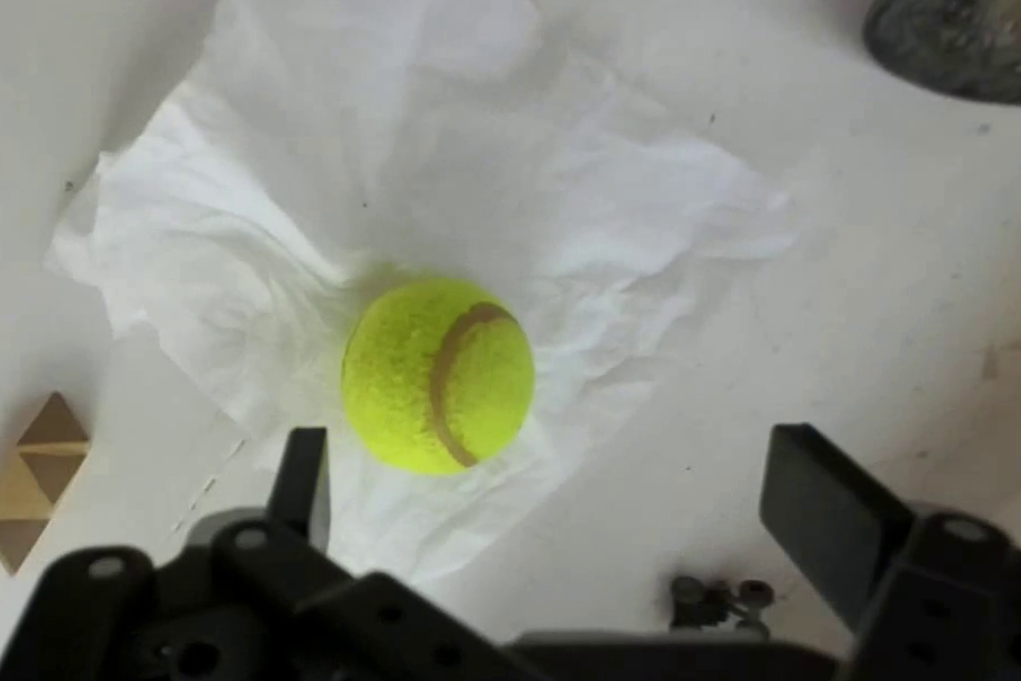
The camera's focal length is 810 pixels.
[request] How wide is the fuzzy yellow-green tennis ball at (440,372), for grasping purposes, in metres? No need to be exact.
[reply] 0.06 m wide.
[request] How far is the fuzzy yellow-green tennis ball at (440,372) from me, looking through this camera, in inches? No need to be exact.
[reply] About 10 in.
